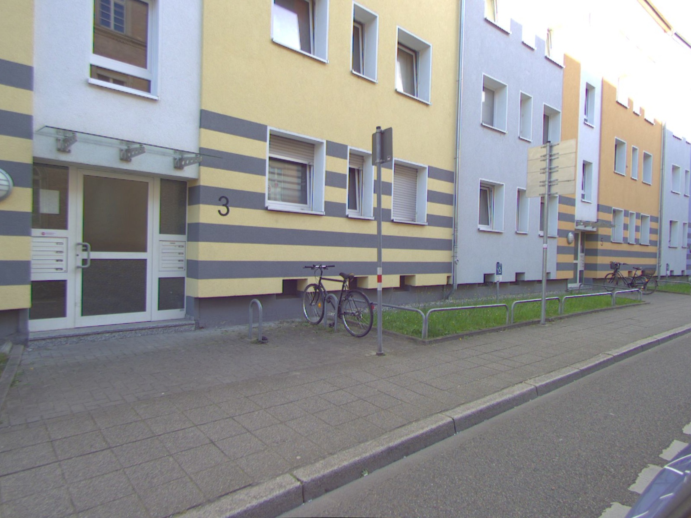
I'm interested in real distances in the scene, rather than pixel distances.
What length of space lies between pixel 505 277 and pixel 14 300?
11.5m

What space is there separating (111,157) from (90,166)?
43cm

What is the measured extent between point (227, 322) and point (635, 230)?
19.5m

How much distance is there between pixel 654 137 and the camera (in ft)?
66.6

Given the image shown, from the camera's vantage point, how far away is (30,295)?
5040mm

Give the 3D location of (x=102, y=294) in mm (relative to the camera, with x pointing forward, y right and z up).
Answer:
(5957, -3429, -479)

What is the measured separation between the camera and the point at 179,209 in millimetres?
6713

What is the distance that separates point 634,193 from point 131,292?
20391 millimetres

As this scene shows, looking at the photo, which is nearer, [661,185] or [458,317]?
[458,317]

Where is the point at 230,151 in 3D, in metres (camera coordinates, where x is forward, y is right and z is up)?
(6.74, -1.83, 1.64)

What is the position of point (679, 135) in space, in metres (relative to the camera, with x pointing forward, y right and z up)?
(22.38, 17.09, 6.11)

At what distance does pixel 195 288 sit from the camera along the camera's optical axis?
21.6 feet

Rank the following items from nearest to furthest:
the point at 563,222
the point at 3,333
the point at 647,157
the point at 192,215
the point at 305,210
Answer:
the point at 3,333 → the point at 192,215 → the point at 305,210 → the point at 563,222 → the point at 647,157

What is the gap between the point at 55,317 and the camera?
18.4 ft

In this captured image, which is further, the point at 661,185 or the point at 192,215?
the point at 661,185

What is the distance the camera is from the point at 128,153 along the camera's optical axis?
570cm

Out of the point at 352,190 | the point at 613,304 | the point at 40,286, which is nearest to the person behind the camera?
the point at 40,286

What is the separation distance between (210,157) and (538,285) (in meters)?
11.6

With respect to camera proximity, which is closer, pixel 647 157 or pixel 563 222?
pixel 563 222

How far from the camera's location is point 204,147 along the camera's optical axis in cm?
644

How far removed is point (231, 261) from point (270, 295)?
104 cm

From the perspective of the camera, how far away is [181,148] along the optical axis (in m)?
6.27

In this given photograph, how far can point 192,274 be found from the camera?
6614 mm
